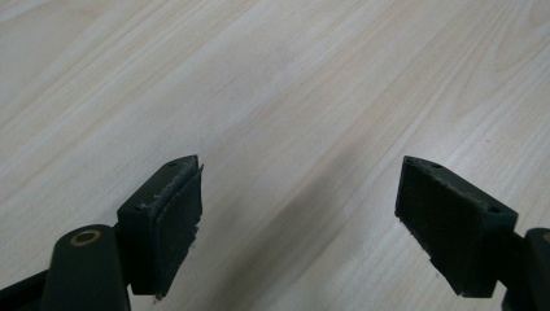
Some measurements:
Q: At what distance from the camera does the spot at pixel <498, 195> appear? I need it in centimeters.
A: Approximately 13.9 centimeters.
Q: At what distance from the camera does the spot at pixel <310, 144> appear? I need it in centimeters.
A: Approximately 13.6 centimeters.
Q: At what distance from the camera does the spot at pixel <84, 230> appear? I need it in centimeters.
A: Approximately 6.6 centimeters.
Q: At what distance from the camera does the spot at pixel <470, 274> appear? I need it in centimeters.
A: Approximately 6.8 centimeters.
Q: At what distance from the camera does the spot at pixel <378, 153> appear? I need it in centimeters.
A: Approximately 13.8 centimeters.
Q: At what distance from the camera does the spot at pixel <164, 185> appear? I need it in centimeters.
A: Approximately 7.3 centimeters.
